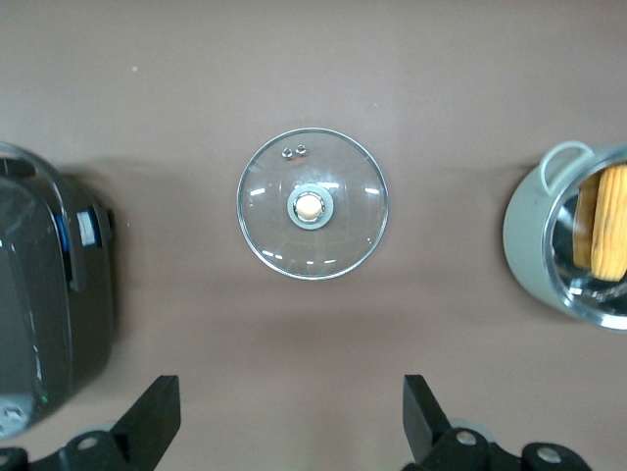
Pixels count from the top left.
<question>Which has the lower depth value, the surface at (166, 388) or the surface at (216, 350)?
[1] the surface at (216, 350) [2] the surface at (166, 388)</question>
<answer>[2]</answer>
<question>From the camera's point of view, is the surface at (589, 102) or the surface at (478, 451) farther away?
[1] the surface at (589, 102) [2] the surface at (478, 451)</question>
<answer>[1]</answer>
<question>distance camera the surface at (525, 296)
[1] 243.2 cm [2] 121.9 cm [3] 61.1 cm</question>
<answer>[3]</answer>
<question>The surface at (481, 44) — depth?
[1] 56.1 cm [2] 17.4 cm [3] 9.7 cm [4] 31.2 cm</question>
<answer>[1]</answer>
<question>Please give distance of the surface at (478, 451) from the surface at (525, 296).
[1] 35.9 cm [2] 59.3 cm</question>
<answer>[2]</answer>
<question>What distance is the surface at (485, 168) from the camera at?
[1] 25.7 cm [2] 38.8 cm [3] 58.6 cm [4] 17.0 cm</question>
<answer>[3]</answer>
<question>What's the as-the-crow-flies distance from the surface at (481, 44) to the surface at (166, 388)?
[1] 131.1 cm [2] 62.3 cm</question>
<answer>[2]</answer>
